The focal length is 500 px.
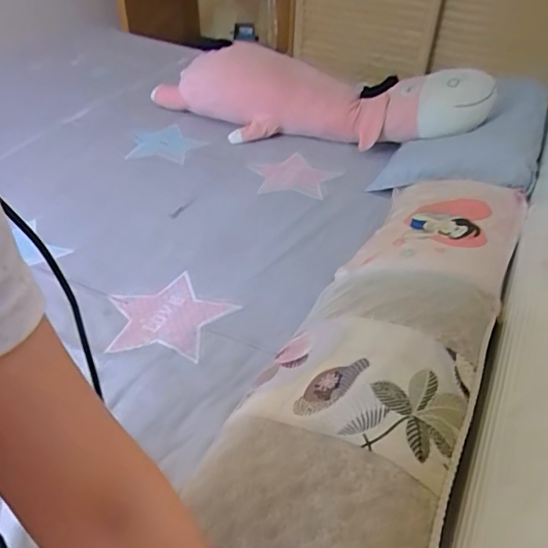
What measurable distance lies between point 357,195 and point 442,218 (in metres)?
0.25

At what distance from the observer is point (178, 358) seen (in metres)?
0.94

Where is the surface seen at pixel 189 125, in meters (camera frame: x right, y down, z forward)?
(-0.248, -0.434, 1.470)

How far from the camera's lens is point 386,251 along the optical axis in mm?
1036

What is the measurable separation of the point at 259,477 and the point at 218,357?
0.35 meters

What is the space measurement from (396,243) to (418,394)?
41.6 centimetres

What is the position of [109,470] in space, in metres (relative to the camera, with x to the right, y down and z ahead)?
(-0.086, 0.103, 0.263)

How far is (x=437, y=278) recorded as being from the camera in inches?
35.00

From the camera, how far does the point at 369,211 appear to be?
3.957 feet

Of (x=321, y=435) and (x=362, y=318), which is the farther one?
(x=362, y=318)

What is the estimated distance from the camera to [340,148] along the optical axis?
1.39 m

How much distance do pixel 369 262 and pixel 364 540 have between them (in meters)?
0.58

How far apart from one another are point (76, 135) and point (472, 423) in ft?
4.79

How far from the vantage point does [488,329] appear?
0.81m

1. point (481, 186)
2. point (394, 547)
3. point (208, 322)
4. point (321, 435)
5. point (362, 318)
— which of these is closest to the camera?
point (394, 547)

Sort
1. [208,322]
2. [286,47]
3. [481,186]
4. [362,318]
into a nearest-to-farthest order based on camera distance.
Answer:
[362,318]
[208,322]
[481,186]
[286,47]

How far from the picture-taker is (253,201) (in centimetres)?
131.1

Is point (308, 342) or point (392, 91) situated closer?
point (308, 342)

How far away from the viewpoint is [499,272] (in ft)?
3.15

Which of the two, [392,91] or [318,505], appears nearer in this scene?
[318,505]

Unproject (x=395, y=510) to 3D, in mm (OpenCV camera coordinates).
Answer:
(138, 269, 571)

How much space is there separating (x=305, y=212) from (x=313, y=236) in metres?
0.07

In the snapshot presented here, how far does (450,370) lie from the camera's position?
0.73 meters
